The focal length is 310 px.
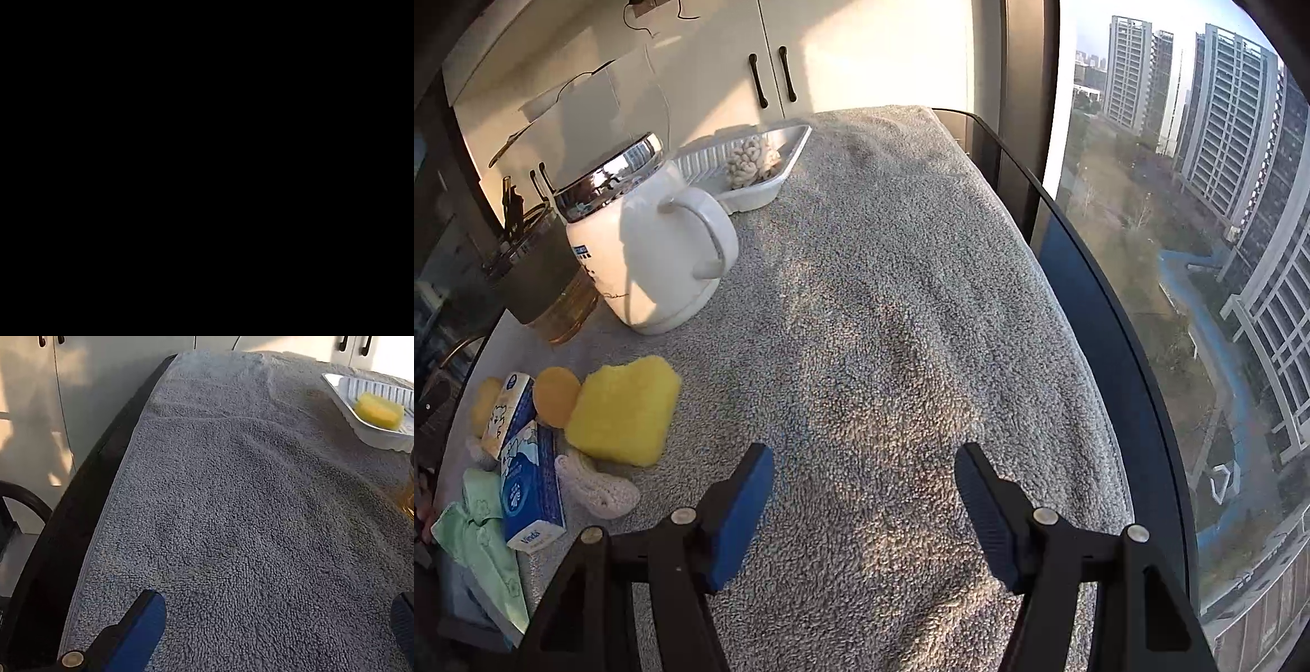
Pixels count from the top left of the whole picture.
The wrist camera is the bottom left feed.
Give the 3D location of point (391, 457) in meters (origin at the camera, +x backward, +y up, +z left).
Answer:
(-0.293, 0.052, -0.197)

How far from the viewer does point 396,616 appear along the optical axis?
8.9cm

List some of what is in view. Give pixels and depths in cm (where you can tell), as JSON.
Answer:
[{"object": "yellow sponge", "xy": [379, 408], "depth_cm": 33.5}, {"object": "grey towel", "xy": [259, 541], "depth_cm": 20.2}, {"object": "white tray", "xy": [345, 387]}]

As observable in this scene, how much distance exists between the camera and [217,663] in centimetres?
14.1

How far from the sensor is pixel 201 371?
0.483 m

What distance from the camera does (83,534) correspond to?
0.213 m

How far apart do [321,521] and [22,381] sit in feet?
2.922

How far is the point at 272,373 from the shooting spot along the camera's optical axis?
48.7cm

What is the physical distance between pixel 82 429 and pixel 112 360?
225 millimetres

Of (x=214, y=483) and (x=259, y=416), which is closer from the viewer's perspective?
(x=214, y=483)

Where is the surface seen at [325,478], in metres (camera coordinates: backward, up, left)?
(-0.260, 0.023, -0.104)

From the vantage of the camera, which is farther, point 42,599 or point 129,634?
point 42,599

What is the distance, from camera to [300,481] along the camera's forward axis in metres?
0.253

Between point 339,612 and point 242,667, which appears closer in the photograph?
point 242,667

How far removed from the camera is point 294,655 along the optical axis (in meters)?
0.142

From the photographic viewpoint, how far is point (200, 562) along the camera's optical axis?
19.1cm

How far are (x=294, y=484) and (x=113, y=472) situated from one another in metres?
0.157

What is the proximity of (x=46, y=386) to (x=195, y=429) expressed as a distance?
2.200ft
